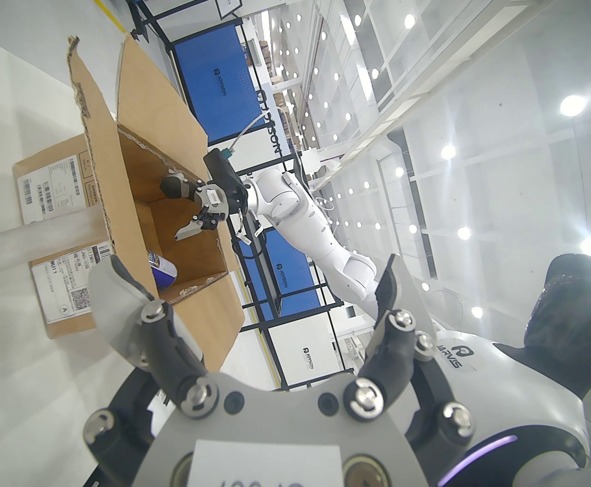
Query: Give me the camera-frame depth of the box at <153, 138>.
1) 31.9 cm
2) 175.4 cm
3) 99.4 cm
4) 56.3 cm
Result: 1
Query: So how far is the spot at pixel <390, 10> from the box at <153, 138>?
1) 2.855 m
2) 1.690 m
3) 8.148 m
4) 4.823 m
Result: 4
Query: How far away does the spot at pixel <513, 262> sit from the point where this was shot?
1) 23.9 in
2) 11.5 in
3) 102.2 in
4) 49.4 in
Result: 3
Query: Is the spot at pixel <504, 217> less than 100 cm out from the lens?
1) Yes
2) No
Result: 2
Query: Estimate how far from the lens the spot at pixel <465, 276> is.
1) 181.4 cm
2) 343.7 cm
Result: 2
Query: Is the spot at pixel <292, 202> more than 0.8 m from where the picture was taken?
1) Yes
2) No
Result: 2
